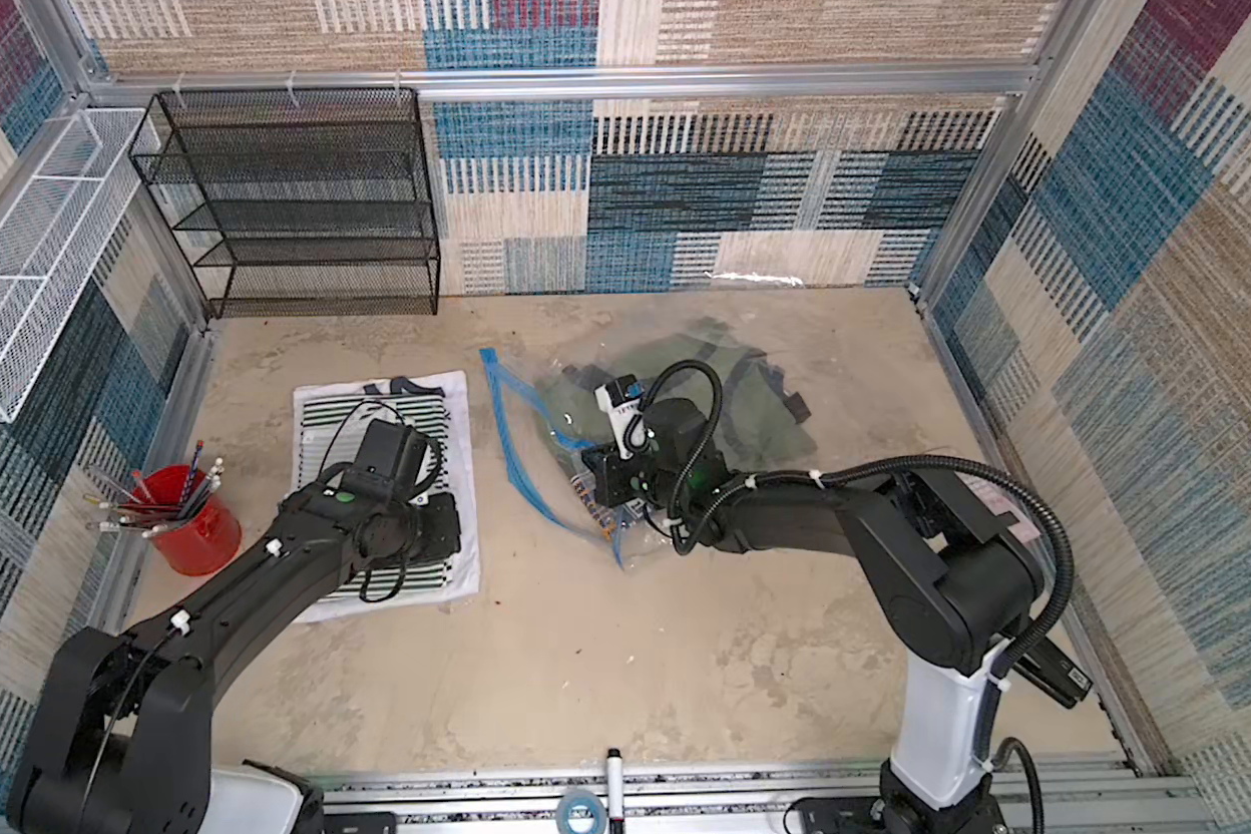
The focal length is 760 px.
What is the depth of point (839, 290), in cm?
125.8
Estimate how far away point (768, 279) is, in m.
1.245
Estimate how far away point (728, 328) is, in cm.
116.9
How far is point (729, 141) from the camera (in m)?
1.063
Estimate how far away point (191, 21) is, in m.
0.900
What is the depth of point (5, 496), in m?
0.812
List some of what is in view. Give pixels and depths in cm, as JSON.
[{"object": "black mesh shelf rack", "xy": [276, 201], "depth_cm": 112.2}, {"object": "pens in red cup", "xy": [147, 514], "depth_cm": 88.5}]
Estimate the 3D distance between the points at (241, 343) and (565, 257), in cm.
52.6
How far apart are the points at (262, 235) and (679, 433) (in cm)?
74.1
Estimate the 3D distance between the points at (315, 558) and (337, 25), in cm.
65.7
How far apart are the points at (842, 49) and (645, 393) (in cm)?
50.8
